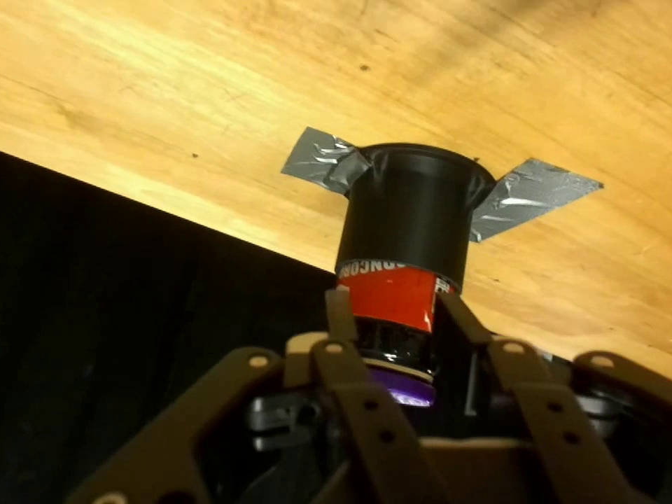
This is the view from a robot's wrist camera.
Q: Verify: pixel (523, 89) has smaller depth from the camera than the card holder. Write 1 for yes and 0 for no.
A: No card holder in view, so I can't say.
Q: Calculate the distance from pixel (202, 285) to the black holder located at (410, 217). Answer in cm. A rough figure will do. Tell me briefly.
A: Roughly 38 centimetres in a straight line.
